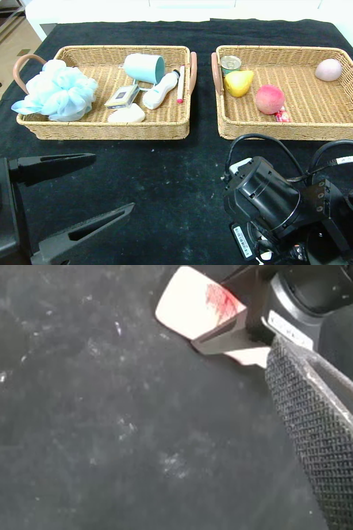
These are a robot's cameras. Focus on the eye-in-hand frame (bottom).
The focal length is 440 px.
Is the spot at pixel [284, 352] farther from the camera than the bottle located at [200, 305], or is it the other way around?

bottle located at [200, 305]

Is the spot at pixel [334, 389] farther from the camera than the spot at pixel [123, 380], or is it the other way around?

spot at pixel [123, 380]

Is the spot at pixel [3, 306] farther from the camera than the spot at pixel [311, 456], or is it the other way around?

spot at pixel [3, 306]

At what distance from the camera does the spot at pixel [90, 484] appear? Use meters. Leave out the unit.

0.300

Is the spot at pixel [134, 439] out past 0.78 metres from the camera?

No.

